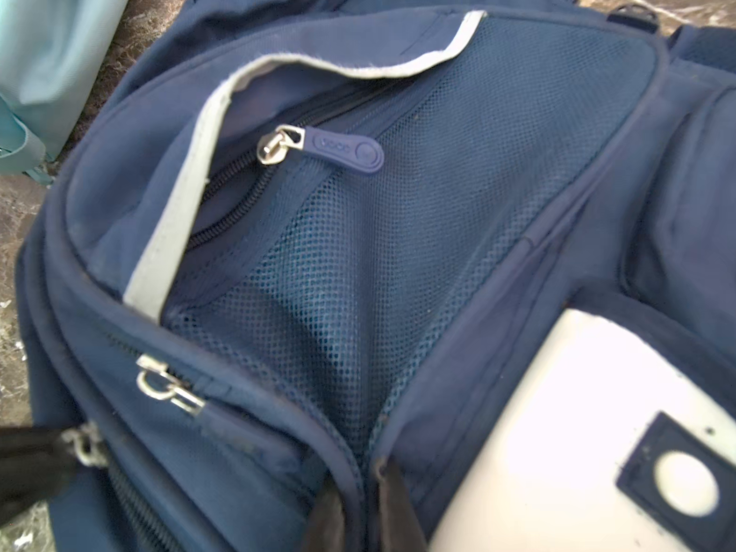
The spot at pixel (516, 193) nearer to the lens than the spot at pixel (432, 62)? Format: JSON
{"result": true}
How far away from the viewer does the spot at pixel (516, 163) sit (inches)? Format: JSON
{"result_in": 4.7}
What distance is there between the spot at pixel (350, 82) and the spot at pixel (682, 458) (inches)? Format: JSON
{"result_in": 6.3}
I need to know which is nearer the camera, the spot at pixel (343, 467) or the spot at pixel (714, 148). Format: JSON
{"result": "spot at pixel (343, 467)"}
